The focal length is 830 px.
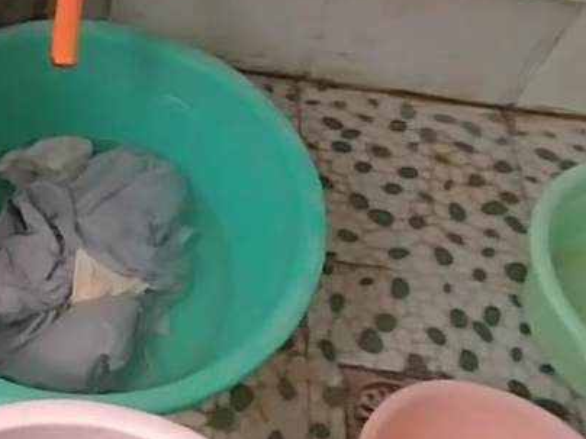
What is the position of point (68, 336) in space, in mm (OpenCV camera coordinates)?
(-218, 116, 792)

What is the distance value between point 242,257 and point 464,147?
384mm

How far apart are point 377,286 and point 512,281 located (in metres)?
0.166

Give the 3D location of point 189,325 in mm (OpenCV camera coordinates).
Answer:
(-114, 113, 897)

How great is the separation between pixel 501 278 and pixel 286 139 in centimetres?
33.9

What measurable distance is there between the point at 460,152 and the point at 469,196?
61 millimetres

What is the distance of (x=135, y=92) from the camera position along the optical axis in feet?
3.107

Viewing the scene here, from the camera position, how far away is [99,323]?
0.810m

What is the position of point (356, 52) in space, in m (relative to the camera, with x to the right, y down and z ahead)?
(0.074, -0.219, 1.134)

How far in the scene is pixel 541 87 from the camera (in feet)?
3.776

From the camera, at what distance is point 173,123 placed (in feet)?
3.116

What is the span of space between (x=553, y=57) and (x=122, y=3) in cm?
53.6

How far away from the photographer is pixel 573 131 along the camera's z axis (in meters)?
1.187

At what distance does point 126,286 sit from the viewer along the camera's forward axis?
0.854 m

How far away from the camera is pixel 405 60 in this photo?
1.143m

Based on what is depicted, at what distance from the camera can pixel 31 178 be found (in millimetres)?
905

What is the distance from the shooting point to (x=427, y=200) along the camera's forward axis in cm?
107.8
